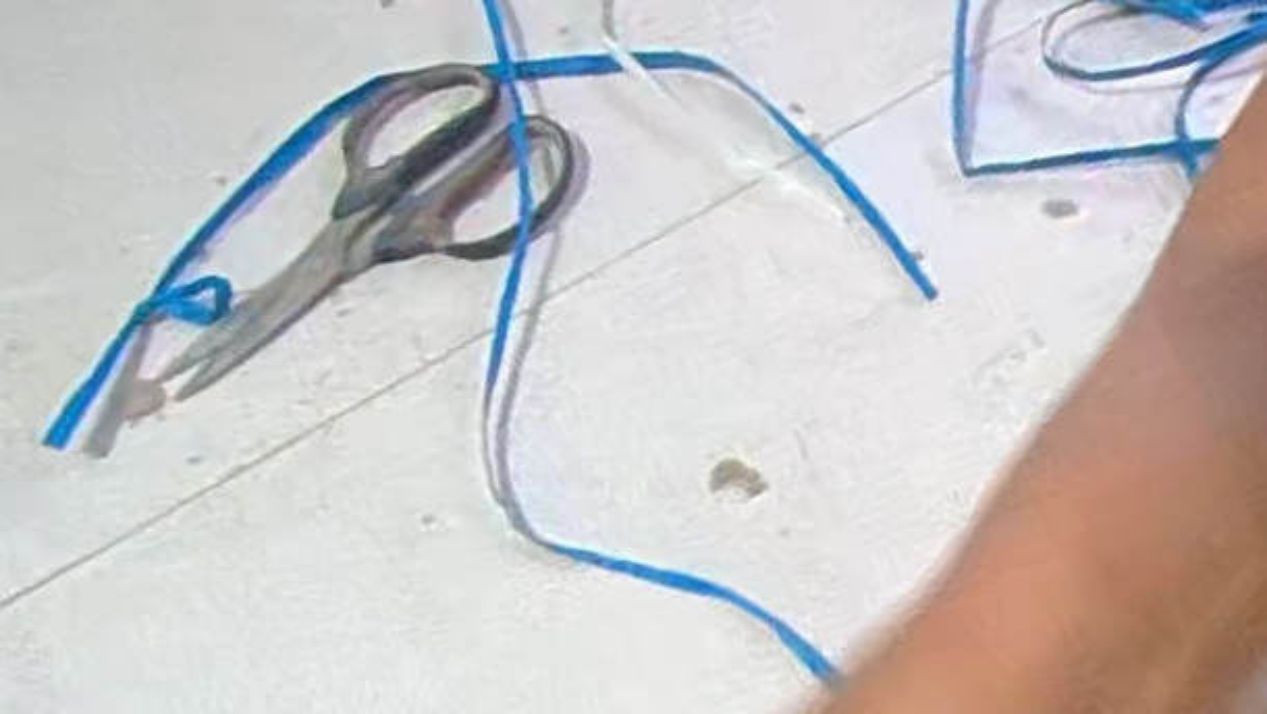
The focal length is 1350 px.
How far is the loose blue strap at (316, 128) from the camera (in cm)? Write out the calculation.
Endpoints: (40, 437), (936, 287)
Physical size ≈ 37.2 cm
Size in pixels = √((936 - 40)² + (437 - 287)²) = 908 px
Depth = focal length · physical size / size in pixels = 1350 · 37.2 / 908 = 55.3 cm
